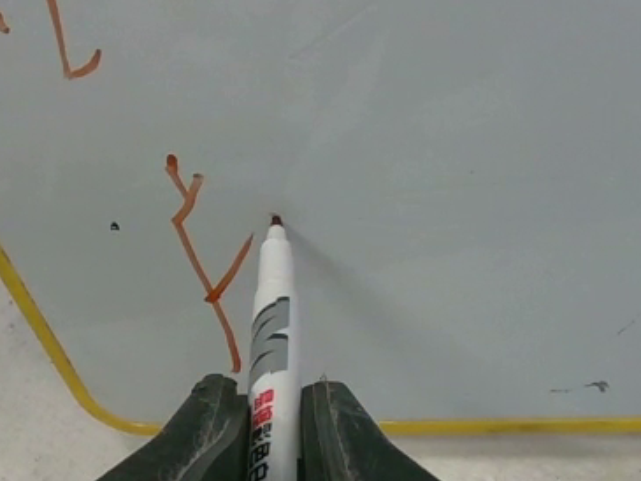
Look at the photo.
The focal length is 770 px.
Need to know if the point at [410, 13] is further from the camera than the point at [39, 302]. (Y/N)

N

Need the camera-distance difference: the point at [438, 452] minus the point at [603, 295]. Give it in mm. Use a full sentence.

The point at [438, 452] sits deeper in the scene than the point at [603, 295], by 53 millimeters.

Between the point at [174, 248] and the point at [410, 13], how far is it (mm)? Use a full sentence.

The distance from the point at [410, 13] to the point at [174, 248] is 91 millimeters.

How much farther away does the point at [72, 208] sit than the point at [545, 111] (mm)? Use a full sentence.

How much farther the point at [72, 208] is than the point at [545, 111] from the camera: 38 millimeters.

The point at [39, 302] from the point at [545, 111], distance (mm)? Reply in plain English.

Straight-line distance, the point at [39, 302] to the point at [545, 111]: 156 millimeters.

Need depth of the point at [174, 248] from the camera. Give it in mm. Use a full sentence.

The point at [174, 248] is at a depth of 211 millimeters.

